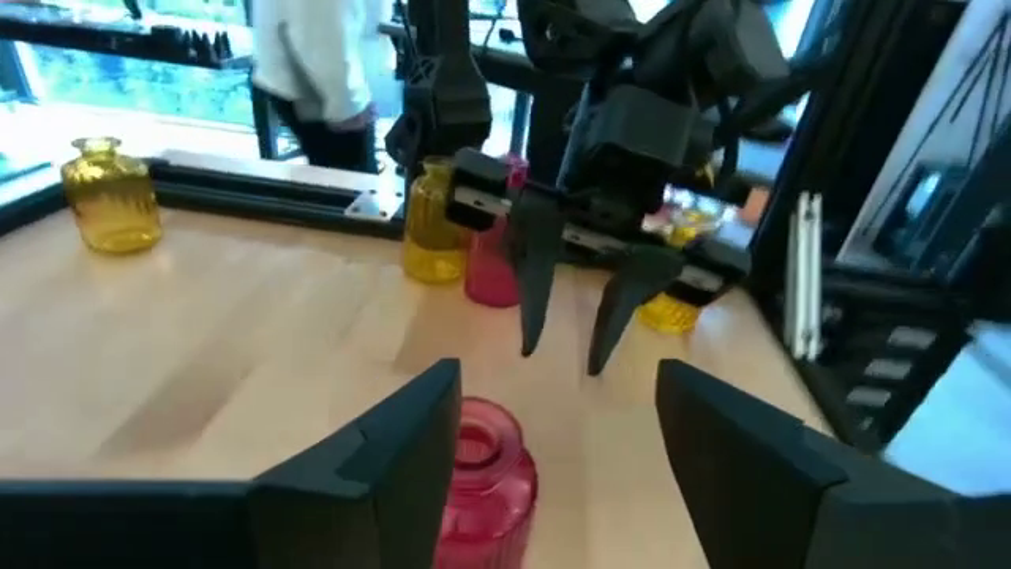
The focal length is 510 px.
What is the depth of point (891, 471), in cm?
6.2
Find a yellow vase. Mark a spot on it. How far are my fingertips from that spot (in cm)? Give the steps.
Where the fingertips would meet: at (557, 379), depth ≈ 11.0 cm
Yellow vase: at (106, 180), depth ≈ 43.2 cm
Forward = object depth - fingertip depth = 43.2 - 11.0 = 32.2 cm
Right of the fingertips ≈ -35.5 cm
Down from the fingertips ≈ -11.2 cm
Total distance = sqrt(forward^2 + right^2 + down^2) = sqrt(32.2^2 + (-35.5)^2 + (-11.2)^2) = 49.2 cm
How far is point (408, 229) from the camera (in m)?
0.47
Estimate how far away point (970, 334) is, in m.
0.54
